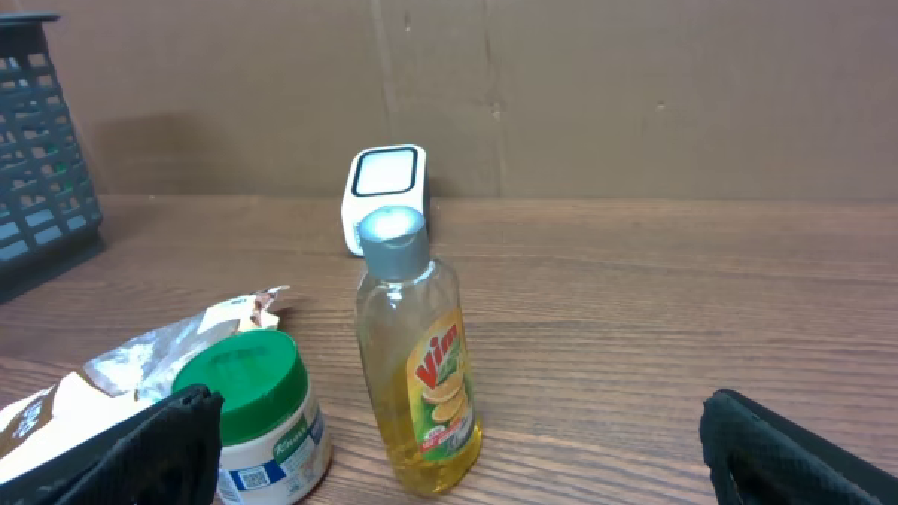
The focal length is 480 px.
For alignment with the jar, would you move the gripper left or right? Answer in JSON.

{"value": "left"}

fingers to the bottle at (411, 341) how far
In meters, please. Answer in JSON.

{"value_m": 0.136}

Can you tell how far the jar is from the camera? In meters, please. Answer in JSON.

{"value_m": 0.260}

